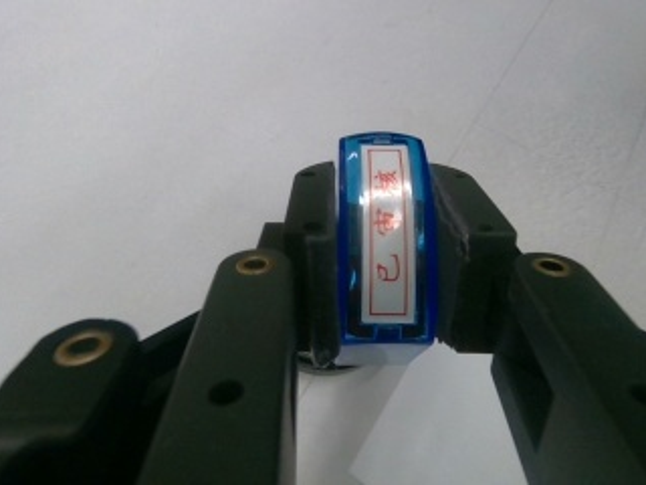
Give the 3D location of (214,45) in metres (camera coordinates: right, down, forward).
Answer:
(-0.066, -0.122, 0.274)

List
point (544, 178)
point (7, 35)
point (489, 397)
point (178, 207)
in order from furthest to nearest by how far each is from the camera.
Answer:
point (7, 35) > point (544, 178) > point (178, 207) > point (489, 397)

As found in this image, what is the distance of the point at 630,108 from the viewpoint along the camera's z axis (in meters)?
0.277

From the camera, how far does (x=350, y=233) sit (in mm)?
100

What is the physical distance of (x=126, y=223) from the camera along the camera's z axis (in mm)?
210

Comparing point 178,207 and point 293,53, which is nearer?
point 178,207

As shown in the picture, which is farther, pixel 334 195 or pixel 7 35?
pixel 7 35

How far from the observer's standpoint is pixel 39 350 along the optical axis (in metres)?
0.063

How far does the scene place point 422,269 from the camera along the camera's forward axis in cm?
9.8

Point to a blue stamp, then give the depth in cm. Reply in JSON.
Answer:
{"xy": [386, 243], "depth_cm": 9.9}

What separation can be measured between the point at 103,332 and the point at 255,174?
16.9 centimetres

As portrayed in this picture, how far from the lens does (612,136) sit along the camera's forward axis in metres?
0.262

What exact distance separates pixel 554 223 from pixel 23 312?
0.832ft

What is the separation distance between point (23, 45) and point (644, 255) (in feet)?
1.201

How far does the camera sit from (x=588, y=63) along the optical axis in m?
0.295

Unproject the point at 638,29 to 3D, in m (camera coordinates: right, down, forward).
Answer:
(0.243, -0.164, 0.320)

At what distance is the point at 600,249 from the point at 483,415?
11.4cm

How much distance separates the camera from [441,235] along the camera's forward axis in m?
0.096
